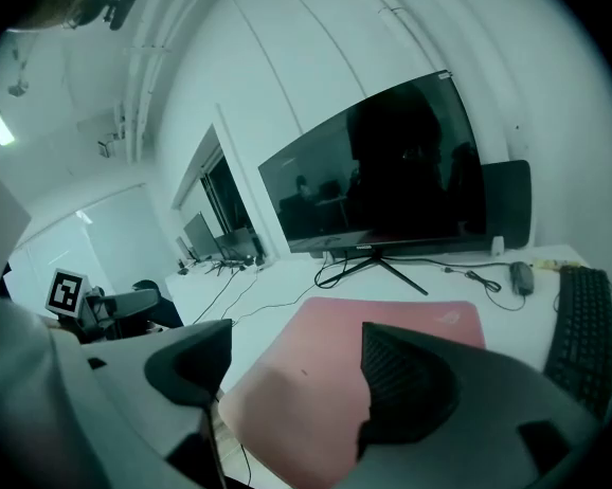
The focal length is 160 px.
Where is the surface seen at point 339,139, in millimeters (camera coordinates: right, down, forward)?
(86, -264, 358)

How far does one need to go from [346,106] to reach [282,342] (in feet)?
2.62

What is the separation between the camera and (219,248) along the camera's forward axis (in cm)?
101.2

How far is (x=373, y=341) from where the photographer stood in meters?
0.07

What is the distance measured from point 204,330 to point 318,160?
0.46m

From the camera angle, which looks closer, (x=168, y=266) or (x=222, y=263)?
(x=222, y=263)

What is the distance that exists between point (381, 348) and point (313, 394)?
267 mm

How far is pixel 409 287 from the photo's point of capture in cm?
38.7

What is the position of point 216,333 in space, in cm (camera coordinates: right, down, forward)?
(-4.2, 4.2, 6.3)

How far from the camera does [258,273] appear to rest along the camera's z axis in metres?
0.86

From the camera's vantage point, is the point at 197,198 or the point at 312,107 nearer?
the point at 312,107

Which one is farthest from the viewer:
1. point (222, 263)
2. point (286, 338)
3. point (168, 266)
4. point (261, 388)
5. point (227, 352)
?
point (168, 266)

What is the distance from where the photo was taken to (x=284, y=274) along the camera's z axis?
0.74 meters

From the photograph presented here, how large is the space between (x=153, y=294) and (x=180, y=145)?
183.8 centimetres

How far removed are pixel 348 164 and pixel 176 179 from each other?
219.6 centimetres

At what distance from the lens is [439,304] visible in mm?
295

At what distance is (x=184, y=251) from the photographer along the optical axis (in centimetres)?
215.7

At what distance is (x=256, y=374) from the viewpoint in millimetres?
288

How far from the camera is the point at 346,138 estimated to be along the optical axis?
1.139ft

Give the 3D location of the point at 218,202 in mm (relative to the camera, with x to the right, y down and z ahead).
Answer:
(-961, -468, 1593)

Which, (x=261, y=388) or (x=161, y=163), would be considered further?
(x=161, y=163)

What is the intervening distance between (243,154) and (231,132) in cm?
17.6

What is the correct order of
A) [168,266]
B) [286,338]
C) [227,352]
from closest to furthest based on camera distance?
[227,352], [286,338], [168,266]
